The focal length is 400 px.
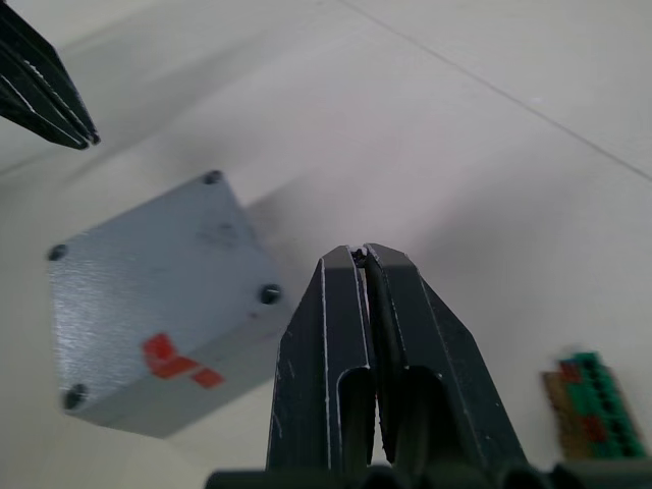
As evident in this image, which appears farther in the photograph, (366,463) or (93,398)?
(93,398)

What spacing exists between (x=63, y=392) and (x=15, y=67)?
4.63 inches

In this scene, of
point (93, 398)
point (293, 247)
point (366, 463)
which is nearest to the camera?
point (366, 463)

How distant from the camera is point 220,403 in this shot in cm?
15.3

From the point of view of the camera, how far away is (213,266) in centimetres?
13.3

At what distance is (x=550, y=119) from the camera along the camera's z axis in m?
0.214

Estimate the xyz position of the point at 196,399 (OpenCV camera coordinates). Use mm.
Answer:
(-47, 57, 141)

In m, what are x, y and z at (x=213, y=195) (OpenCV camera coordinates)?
(-0.043, -0.017, 0.151)

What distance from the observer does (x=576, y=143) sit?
0.666 ft

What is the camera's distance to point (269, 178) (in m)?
0.219

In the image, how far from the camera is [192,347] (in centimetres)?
11.8

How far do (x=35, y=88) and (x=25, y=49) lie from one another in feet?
0.052

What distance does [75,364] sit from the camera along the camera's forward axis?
11.8 centimetres

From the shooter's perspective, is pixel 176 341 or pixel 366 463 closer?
pixel 366 463

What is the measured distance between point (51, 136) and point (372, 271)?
5.80 inches

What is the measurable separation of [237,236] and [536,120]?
17.6 cm

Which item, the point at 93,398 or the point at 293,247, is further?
the point at 293,247

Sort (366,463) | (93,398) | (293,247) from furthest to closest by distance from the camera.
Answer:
(293,247)
(93,398)
(366,463)

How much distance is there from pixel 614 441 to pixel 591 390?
0.016 m

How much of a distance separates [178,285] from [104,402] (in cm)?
4.0

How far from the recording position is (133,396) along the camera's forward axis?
119 millimetres

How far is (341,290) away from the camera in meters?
0.073

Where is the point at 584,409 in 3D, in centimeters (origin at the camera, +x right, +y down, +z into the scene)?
(8.8, 5.8, 13.4)
